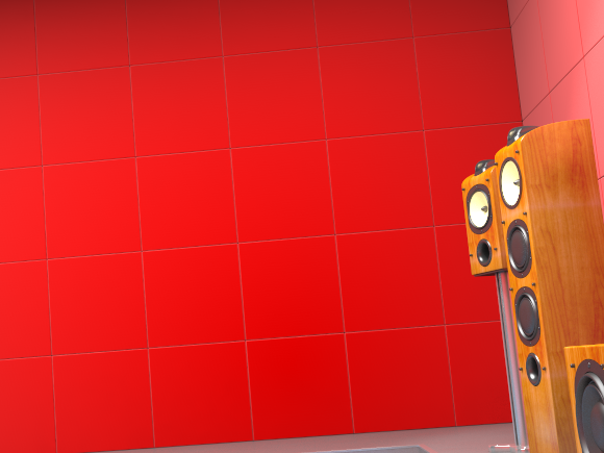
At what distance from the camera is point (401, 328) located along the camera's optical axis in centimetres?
468

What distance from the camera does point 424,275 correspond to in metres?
4.72

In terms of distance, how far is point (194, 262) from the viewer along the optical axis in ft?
15.5

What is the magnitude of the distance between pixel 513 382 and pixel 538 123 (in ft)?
5.38

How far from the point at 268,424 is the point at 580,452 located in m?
2.53

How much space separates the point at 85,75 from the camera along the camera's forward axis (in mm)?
4856

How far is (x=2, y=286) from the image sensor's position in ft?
15.4

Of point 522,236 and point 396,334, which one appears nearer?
point 522,236

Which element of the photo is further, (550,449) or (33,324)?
(33,324)

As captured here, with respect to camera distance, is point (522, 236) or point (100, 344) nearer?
point (522, 236)

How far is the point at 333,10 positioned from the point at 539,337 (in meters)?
2.62

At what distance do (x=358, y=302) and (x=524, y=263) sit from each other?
6.13 ft

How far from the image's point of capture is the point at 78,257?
471 cm

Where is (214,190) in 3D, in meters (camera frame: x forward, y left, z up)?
(4.78, 0.46, 0.19)

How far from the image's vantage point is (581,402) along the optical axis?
2.22m

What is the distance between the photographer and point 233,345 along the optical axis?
183 inches

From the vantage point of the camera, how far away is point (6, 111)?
15.8 feet

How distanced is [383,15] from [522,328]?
2.46 meters

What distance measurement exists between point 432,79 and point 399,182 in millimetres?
571

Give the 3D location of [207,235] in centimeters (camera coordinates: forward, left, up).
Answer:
(474, 49, -5)

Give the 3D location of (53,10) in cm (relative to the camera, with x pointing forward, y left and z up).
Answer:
(491, 134, 117)
